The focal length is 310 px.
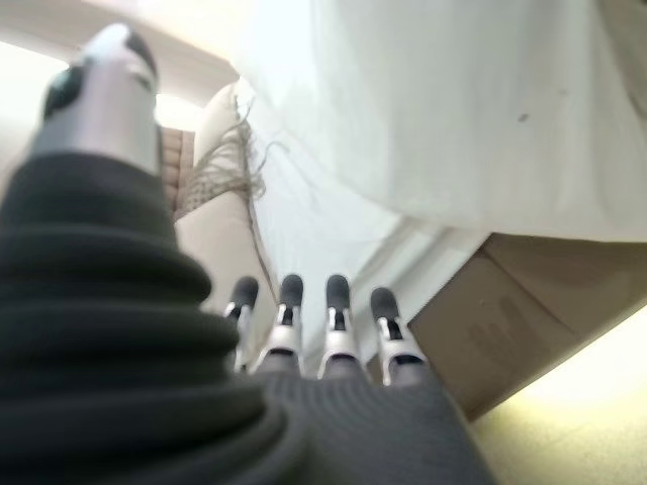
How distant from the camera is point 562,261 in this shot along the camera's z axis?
0.42 meters

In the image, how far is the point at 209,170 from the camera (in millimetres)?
1206

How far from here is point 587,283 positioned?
15.62 inches

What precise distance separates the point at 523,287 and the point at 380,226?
0.21 metres

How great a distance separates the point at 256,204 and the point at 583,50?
0.86 metres

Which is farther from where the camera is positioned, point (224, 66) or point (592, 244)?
point (224, 66)

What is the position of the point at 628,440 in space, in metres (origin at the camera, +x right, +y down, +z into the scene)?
(0.490, 0.324, 0.473)

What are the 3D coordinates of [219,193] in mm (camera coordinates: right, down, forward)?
(-294, -109, 1169)

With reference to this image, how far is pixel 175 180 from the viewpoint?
5.451 feet

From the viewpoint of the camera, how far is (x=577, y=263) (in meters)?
0.41

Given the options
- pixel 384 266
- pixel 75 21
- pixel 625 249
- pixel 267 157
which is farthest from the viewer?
pixel 75 21

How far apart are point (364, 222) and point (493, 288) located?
0.21 metres

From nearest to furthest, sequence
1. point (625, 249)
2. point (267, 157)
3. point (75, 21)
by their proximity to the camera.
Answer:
point (625, 249), point (267, 157), point (75, 21)

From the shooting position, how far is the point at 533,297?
442mm

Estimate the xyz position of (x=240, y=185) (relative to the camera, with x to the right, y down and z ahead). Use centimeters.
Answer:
(-21.1, -13.3, 112.2)

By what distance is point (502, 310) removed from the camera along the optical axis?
1.541 ft

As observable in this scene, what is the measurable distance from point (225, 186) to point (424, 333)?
827 millimetres

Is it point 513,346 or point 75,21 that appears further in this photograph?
point 75,21

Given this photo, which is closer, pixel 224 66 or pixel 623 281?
pixel 623 281

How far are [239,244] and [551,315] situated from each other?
0.70m

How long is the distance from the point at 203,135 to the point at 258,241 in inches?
34.42

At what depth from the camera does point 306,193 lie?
70.7cm

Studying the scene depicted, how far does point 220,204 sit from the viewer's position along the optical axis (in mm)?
1070
